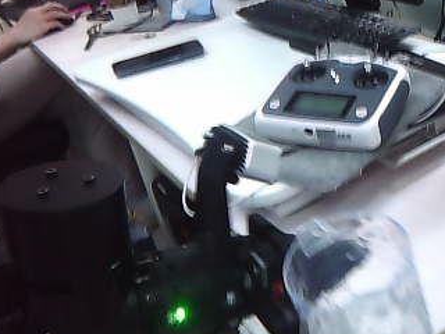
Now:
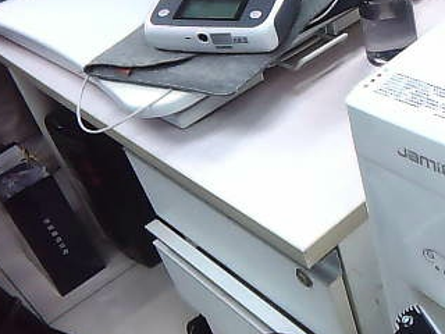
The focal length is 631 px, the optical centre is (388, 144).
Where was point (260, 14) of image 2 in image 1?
[366, 113]
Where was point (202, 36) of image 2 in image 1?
[308, 131]
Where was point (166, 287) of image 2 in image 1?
out of view
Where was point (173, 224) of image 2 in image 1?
hidden
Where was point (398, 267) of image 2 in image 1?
out of view
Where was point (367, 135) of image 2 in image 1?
out of view
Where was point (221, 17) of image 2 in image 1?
[328, 113]
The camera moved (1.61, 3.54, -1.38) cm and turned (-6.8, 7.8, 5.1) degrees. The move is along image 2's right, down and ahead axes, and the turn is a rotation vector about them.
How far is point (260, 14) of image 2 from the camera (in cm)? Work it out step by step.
In image 1: (366, 113)
Lens distortion: small
Without the rotation = (366, 113) rotated by (6.8, -7.8, -5.1) degrees = (272, 42)
Disparity in y = 42 - 14 = 28 px
Pixels from centre = 42 - 144 = -102 px
Depth = (focal length · move down - pixels from centre · move ahead) / disparity = (631 · 3.54 - (-102) · (-1.38)) / 28 = (2233.74 - 140.76) / 28 = 2092.98 / 28 = 74.7 cm
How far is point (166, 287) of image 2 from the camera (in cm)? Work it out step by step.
In image 1: out of view, so can't triangulate
Depth ≈ 153.9 cm
